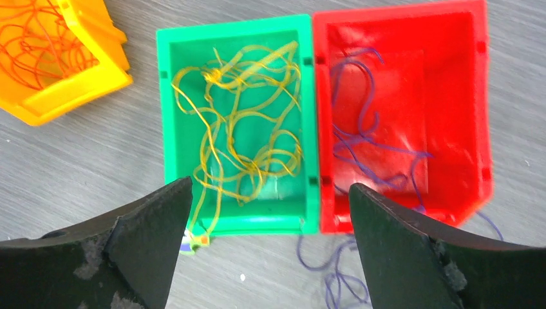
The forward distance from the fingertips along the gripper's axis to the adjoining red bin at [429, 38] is one hundred forty millimetres.
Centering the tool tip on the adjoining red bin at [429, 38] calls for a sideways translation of one hundred thirty-two millimetres right.
